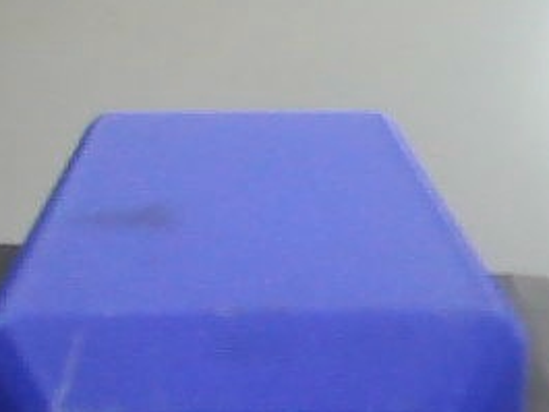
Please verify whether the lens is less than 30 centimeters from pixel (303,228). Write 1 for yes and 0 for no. 1
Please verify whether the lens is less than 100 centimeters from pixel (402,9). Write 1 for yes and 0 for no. 0
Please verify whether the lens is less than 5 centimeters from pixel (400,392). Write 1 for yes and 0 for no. 0
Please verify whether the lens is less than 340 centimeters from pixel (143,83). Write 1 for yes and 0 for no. 1
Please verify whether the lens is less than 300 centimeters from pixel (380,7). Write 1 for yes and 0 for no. 1
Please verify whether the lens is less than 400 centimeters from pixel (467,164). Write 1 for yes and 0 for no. 1
